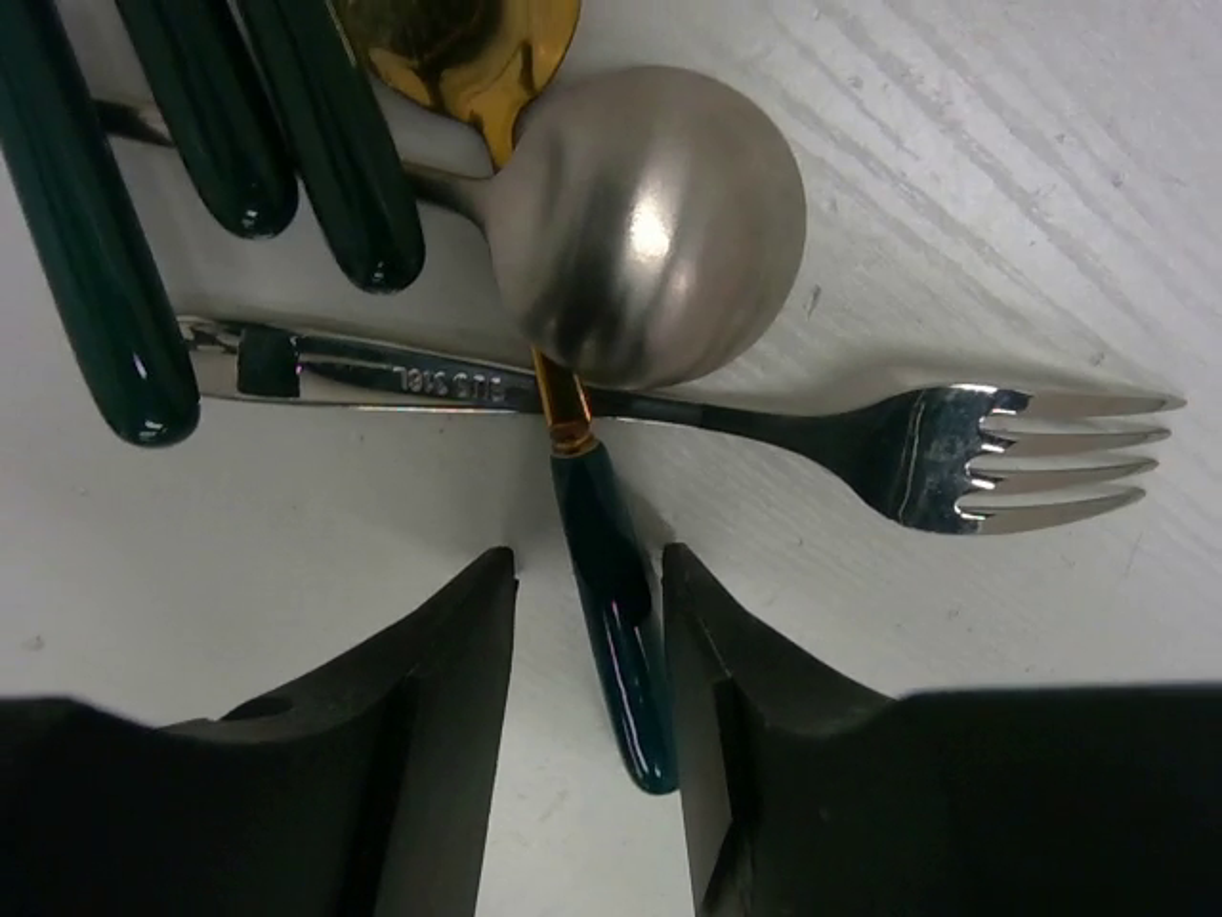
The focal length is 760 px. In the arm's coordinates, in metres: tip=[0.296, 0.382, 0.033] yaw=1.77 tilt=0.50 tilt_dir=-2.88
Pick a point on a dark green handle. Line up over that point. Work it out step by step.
Dark green handle: pixel (104, 277)
Spot straight below the gripper: (588, 561)
Offset right in the image ≈ -0.066 m
Offset up in the image ≈ 0.059 m
Image right, in the arm's axes = (cos(yaw), sin(yaw)) = (cos(1.77), sin(1.77)) = (-0.198, 0.980)
Image up, in the arm's axes = (-sin(yaw), cos(yaw)) = (-0.980, -0.198)
Move = offset right × image right + offset up × image up = -0.066 × (-0.198, 0.980) + 0.059 × (-0.980, -0.198) = (-0.045, -0.076) m
New position = tip + move = (0.296, 0.382) + (-0.045, -0.076) = (0.251, 0.306) m
Length of the move = √((-0.045)² + (-0.076)²) = 0.088 m
Lined up to begin with (within 0.02 m)? 0.088 ≥ 0.02, so no
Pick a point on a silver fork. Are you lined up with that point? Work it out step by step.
Silver fork: pixel (940, 457)
Spot straight below the gripper: (588, 561)
Offset right in the image ≈ 0.060 m
Offset up in the image ≈ 0.027 m
Image right, in the arm's axes = (cos(yaw), sin(yaw)) = (cos(1.77), sin(1.77)) = (-0.198, 0.980)
Image up, in the arm's axes = (-sin(yaw), cos(yaw)) = (-0.980, -0.198)
Move = offset right × image right + offset up × image up = 0.060 × (-0.198, 0.980) + 0.027 × (-0.980, -0.198) = (-0.038, 0.053) m
New position = tip + move = (0.296, 0.382) + (-0.038, 0.053) = (0.258, 0.435) m
Length of the move = √((-0.038)² + 0.053²) = 0.065 m
Lined up (within 0.02 m)? 0.065 ≥ 0.02, so no
